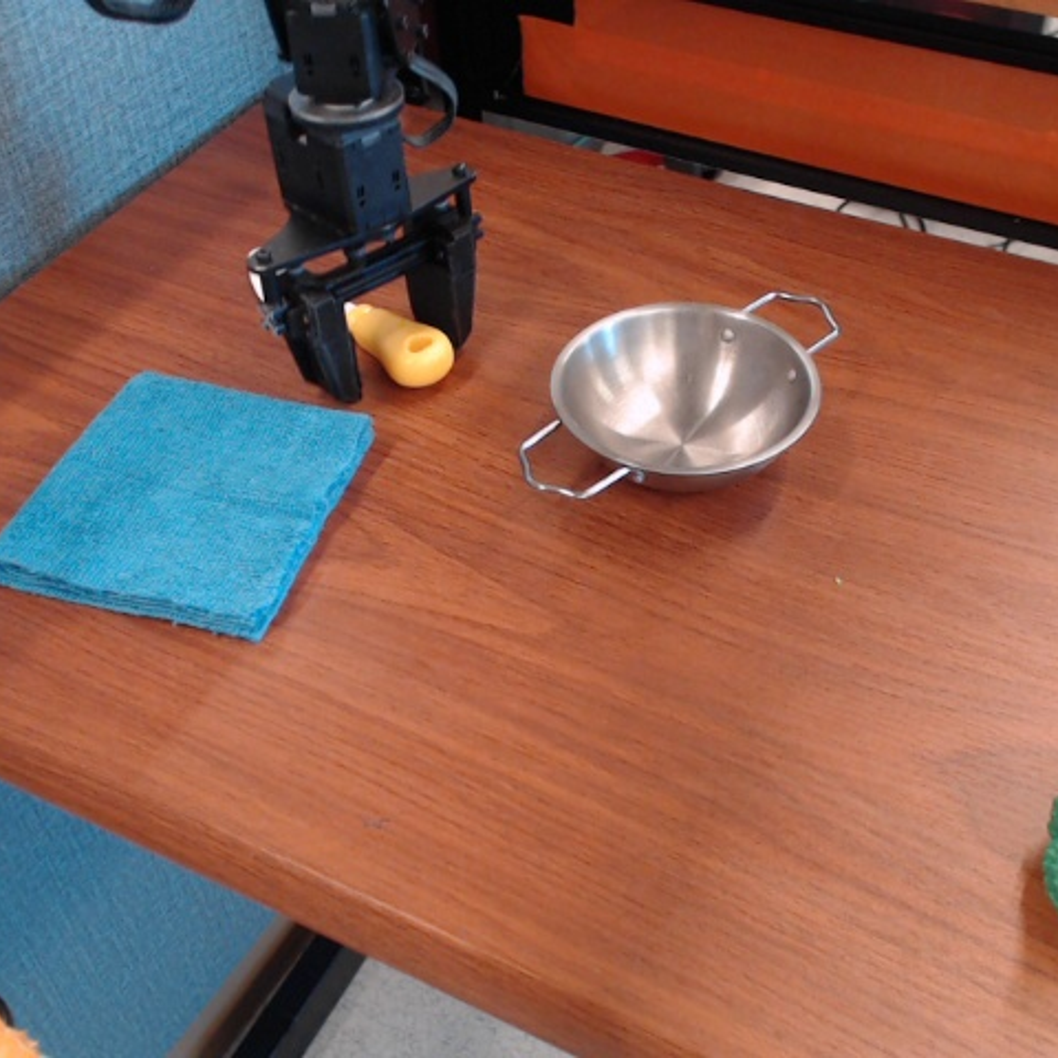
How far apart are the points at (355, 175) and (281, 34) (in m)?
0.05
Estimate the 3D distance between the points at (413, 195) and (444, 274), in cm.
3.5
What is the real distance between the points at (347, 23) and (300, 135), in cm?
5.0
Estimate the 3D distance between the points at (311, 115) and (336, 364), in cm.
9.1
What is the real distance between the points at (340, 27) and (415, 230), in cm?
9.6
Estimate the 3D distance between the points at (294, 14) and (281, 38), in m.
0.02
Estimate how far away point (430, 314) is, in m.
0.55
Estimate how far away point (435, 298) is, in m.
0.54
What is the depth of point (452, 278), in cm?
52.5
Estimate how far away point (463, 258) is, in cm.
52.3
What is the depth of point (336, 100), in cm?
45.7
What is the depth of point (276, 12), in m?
0.45
